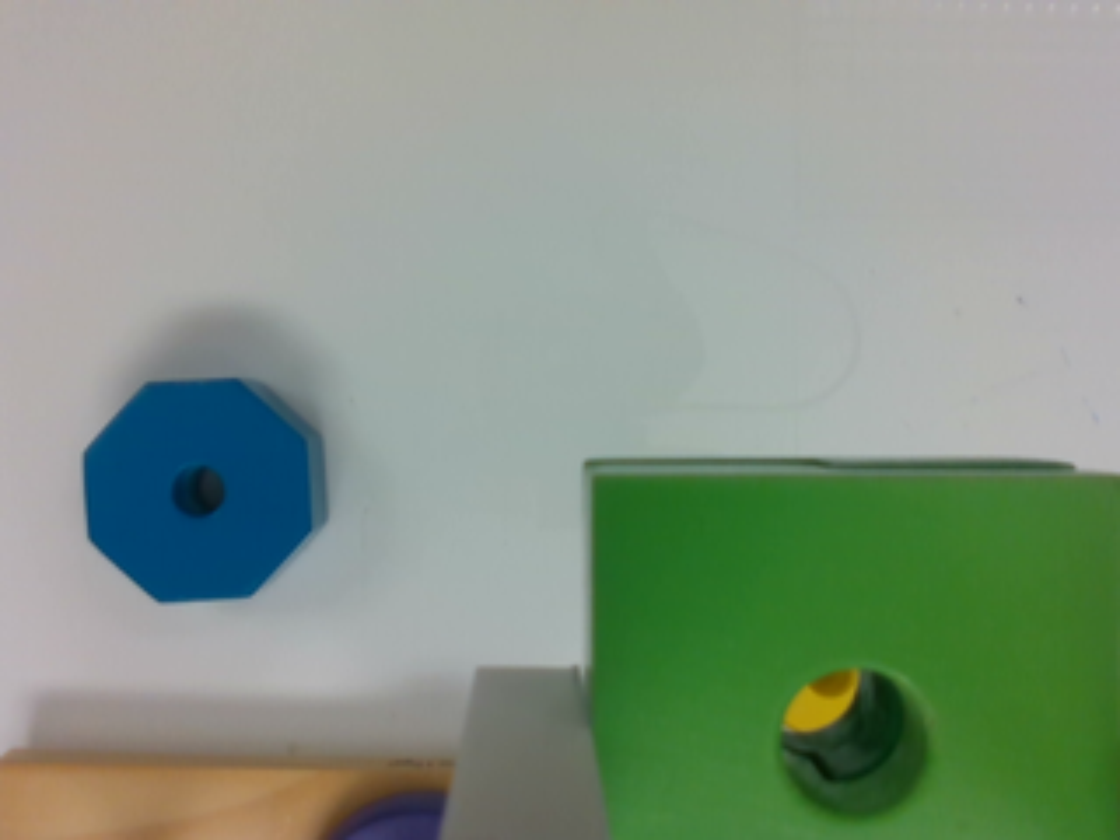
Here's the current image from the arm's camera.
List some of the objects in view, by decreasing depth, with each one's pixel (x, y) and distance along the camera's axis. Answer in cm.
- blue octagonal block: [201, 488], 35.9 cm
- wooden board: [43, 796], 34.9 cm

